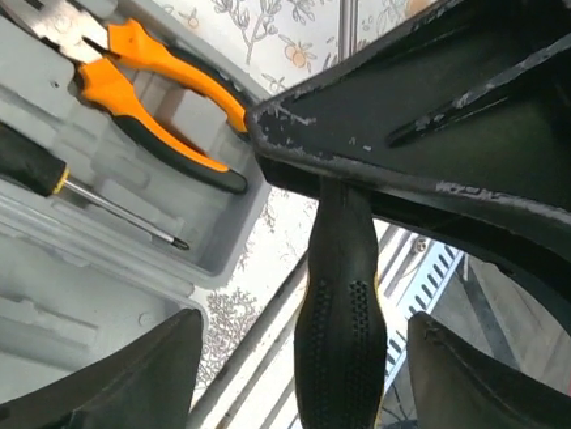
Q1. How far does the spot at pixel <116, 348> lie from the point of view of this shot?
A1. Approximately 11 in.

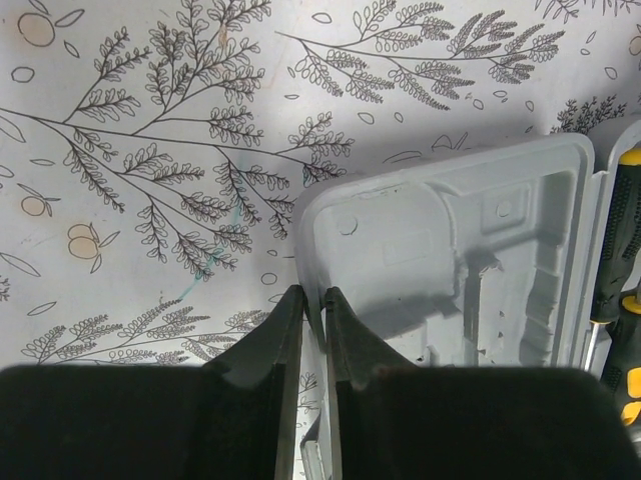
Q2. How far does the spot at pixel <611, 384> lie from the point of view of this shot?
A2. Approximately 8 in.

